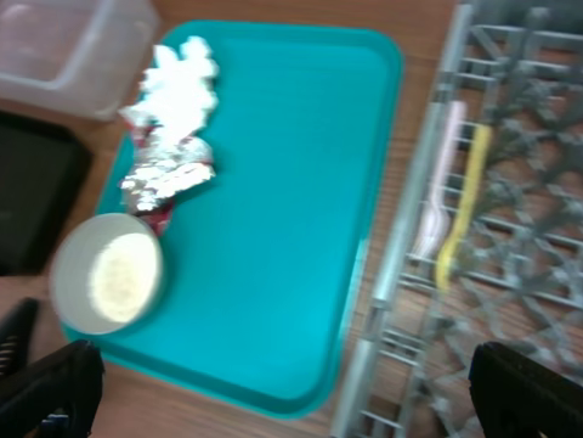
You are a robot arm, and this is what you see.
Is it the case that pixel (564, 177) is closer to the camera than pixel (85, 196)? (yes/no)
yes
How far from the camera would you say pixel (571, 329) is?
Its depth is about 33.0 centimeters.
Depth to pixel (536, 237), please.
Roughly 34.9 centimeters.
Pixel (527, 149) — depth?
I'd say 37.2 centimeters.
